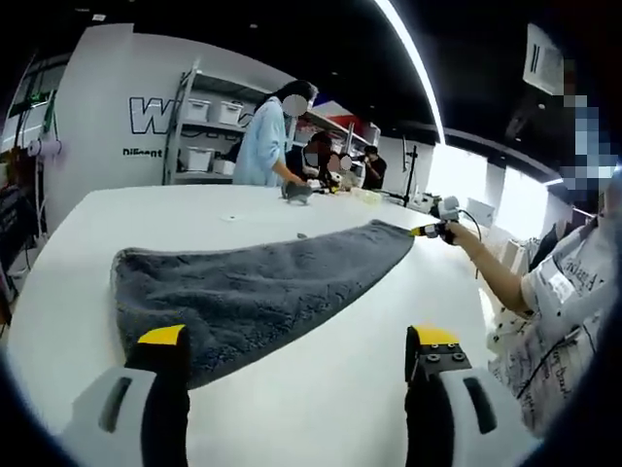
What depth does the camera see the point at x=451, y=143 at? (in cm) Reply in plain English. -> Roughly 413.2 centimeters.
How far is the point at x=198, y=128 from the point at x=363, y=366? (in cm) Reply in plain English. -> About 273.5 centimeters, straight-line.
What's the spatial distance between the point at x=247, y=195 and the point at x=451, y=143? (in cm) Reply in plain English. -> Straight line: 589.2 centimeters.
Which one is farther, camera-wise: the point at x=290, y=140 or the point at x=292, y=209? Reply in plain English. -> The point at x=290, y=140 sits farther back.
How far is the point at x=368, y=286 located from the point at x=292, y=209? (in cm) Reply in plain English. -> 47.6 centimeters or so.
